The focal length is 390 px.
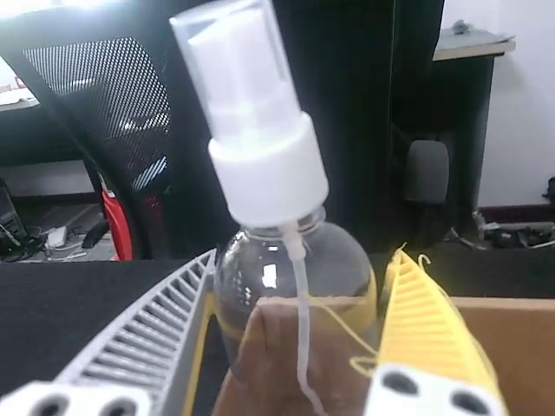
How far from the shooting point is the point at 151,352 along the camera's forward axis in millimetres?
90

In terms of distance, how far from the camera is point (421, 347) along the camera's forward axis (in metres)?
0.091

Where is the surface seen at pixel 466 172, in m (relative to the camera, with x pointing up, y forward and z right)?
(0.122, 1.680, 0.844)

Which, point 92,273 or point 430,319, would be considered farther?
point 92,273

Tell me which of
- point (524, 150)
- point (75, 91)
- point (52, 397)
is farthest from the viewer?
point (524, 150)

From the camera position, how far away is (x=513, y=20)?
1435 mm

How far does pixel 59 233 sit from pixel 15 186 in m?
0.505

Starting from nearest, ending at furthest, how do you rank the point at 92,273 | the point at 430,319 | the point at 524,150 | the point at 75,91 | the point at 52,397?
the point at 52,397
the point at 430,319
the point at 92,273
the point at 75,91
the point at 524,150

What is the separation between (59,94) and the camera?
20.30 inches

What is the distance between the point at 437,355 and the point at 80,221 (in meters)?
2.147

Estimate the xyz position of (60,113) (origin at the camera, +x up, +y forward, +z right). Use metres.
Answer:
(0.121, 0.540, -0.281)

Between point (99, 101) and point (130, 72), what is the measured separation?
0.256 feet

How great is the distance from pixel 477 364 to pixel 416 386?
1.9 cm

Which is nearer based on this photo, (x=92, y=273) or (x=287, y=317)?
(x=287, y=317)

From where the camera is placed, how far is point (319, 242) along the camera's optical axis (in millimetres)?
108

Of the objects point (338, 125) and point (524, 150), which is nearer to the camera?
point (338, 125)

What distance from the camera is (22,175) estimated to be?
6.849ft

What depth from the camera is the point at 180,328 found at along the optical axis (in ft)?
0.325

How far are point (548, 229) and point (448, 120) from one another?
0.620 metres

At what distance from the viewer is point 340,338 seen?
10.7 centimetres

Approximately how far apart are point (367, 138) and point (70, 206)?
2.070m

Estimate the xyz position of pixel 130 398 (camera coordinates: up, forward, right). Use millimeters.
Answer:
(-35, 70, -24)

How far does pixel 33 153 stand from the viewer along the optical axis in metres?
1.828
